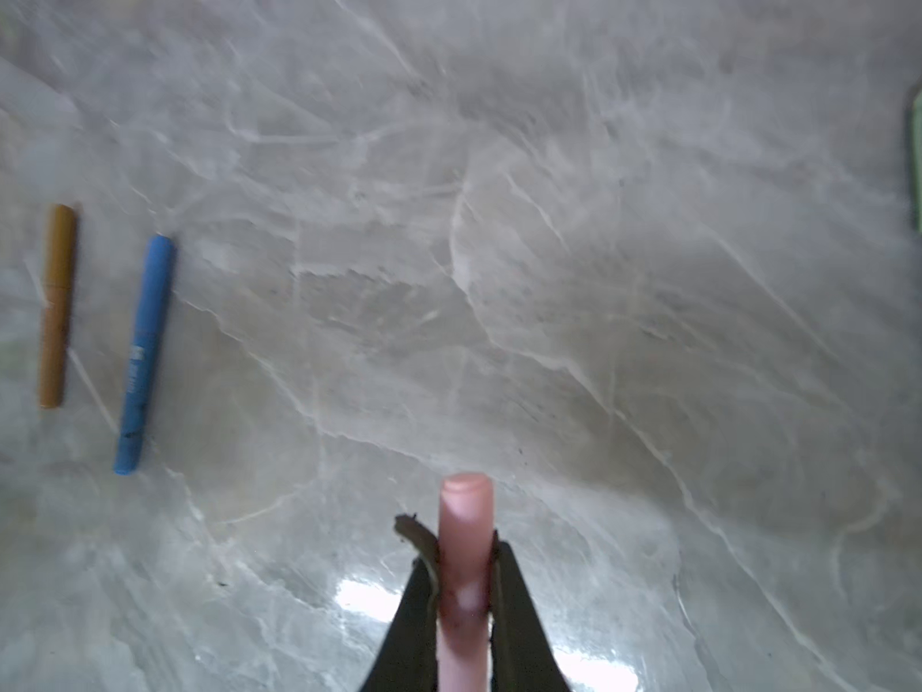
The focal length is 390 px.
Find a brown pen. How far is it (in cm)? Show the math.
Position in the image: (63, 226)
Edge pixels: (46, 407), (64, 205)
Span in pixels = √((64 − 46)² + (407 − 205)²) = 203 px
Real span ≈ 13.8 cm
Distance from the camera = focal length × real span / span in pixels = 390 × 13.8 / 203 = 26.5 cm
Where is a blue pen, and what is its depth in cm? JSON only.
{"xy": [158, 255], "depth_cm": 24.6}
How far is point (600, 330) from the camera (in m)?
0.168
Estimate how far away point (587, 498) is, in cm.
16.0
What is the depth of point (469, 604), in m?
0.087
